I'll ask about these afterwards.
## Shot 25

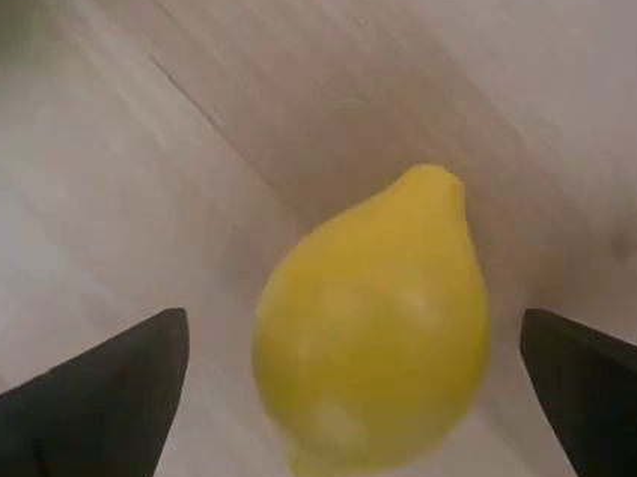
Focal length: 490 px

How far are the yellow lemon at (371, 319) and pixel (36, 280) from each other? The 3D distance between the yellow lemon at (371, 319) and pixel (36, 280) comes to 3.6 inches.
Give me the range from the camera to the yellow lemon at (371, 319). The estimated depth of the yellow lemon at (371, 319) from the camera is 3.2 inches.
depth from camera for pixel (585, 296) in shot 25 In camera coordinates, pixel (585, 296) in shot 25 has a depth of 4.2 inches.
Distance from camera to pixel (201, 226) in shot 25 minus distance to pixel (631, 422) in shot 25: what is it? The depth gap between pixel (631, 422) in shot 25 and the farther pixel (201, 226) in shot 25 is 1.7 inches.
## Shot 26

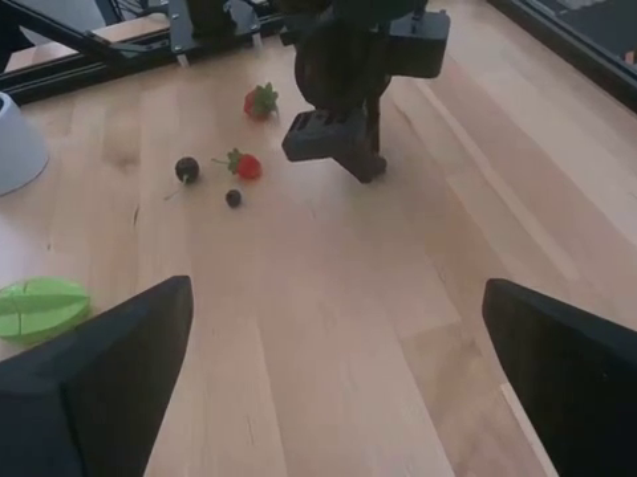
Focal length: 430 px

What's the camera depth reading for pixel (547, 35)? The depth of pixel (547, 35) is 19.5 inches.
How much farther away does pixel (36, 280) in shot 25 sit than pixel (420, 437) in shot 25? Relative to pixel (420, 437) in shot 25, pixel (36, 280) in shot 25 is further back by 1.6 inches.
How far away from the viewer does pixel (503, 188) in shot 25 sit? From where the picture was taken, pixel (503, 188) in shot 25 is about 4.1 inches away.
